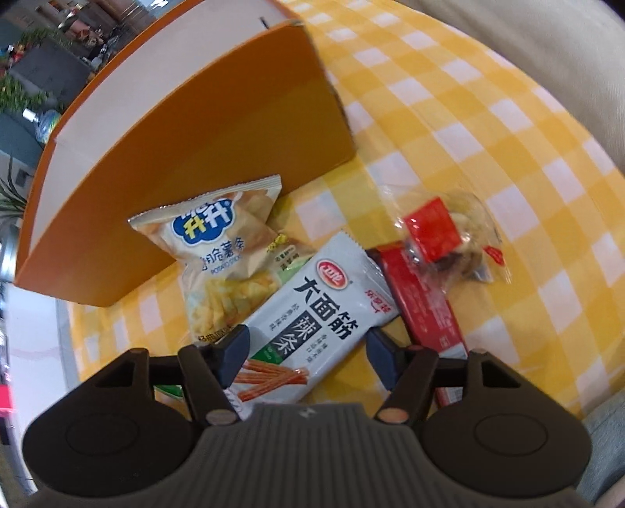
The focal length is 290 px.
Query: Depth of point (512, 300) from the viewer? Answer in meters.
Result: 0.134 meters.
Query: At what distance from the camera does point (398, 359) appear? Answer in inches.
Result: 3.8 inches.
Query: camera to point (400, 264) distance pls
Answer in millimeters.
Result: 148 millimeters.
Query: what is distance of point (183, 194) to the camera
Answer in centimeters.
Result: 16.3 centimeters.
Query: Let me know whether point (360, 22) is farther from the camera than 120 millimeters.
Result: Yes.
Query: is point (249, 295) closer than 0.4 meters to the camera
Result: Yes.
